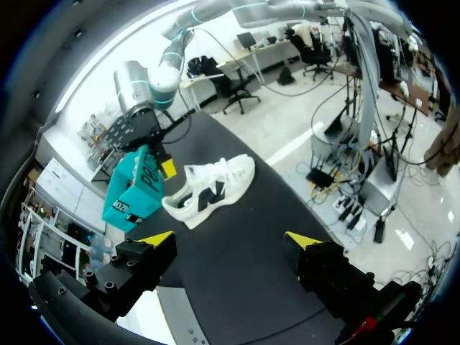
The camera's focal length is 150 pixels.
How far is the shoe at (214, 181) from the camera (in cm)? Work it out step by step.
Physical span ≈ 28.1 cm
Opposite edges: (166, 211), (252, 158)
Span in pixels = √((252 − 166)² + (211 − 158)²) = 101 px
Distance = focal length × physical span / span in pixels = 150 × 28.1 / 101 = 41.7 cm
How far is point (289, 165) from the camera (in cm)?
131.9
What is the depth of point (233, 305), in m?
0.257
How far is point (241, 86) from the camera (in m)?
2.017
